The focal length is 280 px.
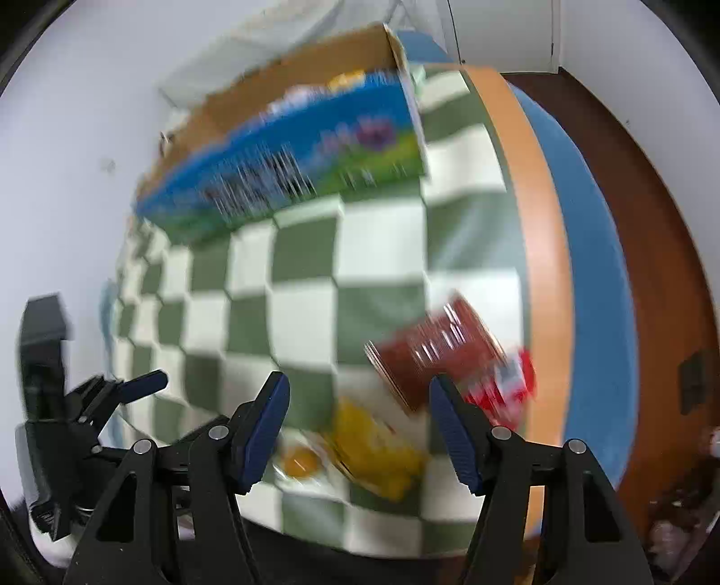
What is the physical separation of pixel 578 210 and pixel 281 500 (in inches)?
16.07

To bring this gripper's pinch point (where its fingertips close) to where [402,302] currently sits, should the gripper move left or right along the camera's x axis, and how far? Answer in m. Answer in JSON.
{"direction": "right", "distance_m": 0.034}

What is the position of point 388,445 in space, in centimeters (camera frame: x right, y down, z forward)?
(2.4, 11.1, 19.8)

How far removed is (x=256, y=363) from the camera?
279 millimetres

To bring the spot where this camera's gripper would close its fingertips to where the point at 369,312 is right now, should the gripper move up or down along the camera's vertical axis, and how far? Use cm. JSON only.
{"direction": "up", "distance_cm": 3.0}

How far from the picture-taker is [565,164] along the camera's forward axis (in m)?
0.181

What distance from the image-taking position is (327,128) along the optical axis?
183mm

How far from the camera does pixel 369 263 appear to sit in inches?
9.35

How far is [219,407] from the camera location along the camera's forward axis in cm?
28.7

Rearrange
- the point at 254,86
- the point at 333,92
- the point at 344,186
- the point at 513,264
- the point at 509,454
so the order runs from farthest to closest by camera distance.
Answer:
the point at 254,86, the point at 344,186, the point at 513,264, the point at 333,92, the point at 509,454

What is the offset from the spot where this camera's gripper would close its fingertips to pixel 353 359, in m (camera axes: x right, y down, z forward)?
(-0.004, 0.010, 0.104)

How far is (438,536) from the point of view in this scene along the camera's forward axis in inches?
7.14

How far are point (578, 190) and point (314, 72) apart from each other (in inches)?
15.18

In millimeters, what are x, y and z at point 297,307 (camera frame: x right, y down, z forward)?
(-57, 2, 261)

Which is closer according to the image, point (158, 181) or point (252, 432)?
point (252, 432)

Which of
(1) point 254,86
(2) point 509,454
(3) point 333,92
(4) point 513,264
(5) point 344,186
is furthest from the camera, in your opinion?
(1) point 254,86

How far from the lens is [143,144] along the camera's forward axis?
3.211 ft

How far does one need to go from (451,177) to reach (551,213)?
0.096 m

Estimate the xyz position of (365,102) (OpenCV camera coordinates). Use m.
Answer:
(0.005, -0.145, 0.161)

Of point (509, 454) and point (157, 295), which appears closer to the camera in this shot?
point (509, 454)

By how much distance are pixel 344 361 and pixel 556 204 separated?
229mm

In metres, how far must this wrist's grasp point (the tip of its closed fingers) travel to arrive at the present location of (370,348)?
0.099

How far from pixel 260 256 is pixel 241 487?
0.264 meters

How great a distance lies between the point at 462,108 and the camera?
0.761 feet

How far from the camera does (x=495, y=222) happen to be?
201 mm

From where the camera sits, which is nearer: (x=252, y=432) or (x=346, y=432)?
(x=252, y=432)

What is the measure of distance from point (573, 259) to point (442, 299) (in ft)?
0.395
